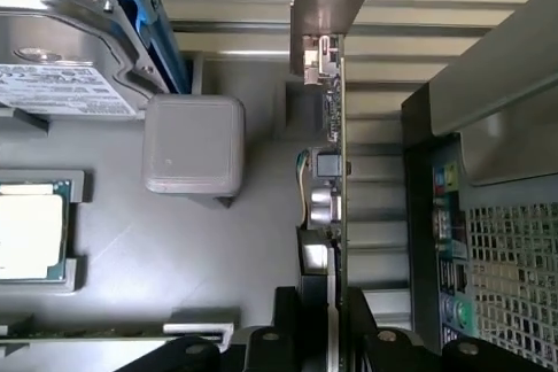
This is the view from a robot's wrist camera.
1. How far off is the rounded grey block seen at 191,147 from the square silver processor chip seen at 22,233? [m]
0.165
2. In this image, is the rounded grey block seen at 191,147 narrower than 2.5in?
Yes
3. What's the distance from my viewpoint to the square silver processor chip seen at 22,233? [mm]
237
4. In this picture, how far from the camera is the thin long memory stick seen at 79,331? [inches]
9.6
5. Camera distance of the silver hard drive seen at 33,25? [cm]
13.9
